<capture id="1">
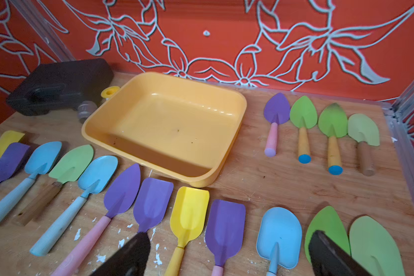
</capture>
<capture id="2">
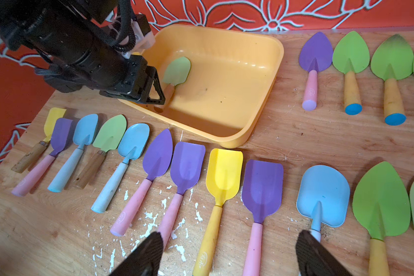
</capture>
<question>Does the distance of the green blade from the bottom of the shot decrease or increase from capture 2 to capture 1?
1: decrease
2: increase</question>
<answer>1</answer>
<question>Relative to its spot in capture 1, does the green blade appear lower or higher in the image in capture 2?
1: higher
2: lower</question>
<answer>1</answer>
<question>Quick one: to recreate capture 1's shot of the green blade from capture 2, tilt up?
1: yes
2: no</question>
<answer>1</answer>
